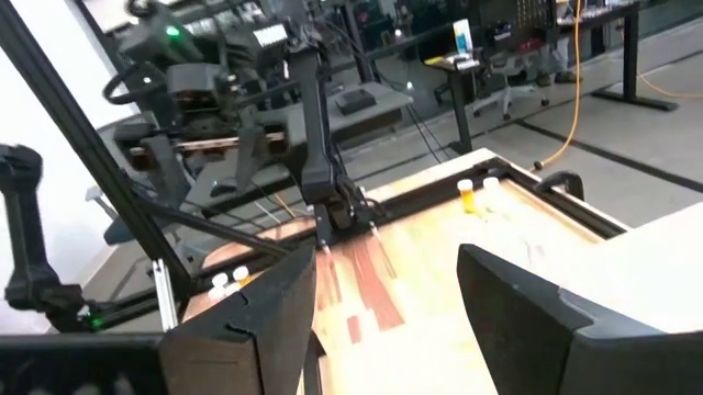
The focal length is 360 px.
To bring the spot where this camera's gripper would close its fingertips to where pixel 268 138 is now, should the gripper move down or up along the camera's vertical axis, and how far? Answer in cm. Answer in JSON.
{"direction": "up", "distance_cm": 8.7}

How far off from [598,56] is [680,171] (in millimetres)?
2654

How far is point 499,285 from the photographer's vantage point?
0.262 ft

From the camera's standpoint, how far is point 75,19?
2.852m

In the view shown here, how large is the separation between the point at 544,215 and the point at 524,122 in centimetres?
290.5

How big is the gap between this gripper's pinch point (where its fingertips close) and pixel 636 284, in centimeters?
27.3

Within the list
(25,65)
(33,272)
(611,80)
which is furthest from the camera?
(611,80)

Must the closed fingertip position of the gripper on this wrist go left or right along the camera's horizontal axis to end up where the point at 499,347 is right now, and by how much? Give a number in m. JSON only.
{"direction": "right", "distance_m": 0.022}

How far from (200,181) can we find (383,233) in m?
0.814

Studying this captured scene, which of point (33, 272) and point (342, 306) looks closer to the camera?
point (342, 306)

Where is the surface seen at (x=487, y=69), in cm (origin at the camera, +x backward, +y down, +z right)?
(-237.0, -85.5, 85.9)

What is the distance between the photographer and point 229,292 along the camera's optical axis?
0.628 m

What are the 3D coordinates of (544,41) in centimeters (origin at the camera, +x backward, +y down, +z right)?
(-223.2, -99.0, 117.3)

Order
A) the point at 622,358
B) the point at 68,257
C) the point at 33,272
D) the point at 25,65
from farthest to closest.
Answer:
the point at 68,257, the point at 33,272, the point at 25,65, the point at 622,358

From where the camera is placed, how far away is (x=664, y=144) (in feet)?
7.240

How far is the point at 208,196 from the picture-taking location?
107.5 cm

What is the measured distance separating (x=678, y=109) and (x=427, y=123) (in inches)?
80.23

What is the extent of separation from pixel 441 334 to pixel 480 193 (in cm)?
50.0

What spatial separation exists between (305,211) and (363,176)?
7.272 feet

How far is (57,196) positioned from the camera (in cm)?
262.6

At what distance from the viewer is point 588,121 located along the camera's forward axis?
2814mm

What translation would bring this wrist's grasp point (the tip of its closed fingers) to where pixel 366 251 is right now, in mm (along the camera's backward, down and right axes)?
(-584, 87, 4)

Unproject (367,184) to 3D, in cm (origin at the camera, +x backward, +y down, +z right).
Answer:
(-297.8, -10.5, 7.3)

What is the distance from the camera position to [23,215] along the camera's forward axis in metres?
0.663

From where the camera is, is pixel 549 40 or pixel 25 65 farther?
pixel 549 40

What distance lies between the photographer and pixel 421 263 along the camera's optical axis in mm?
611

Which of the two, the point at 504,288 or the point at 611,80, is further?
the point at 611,80
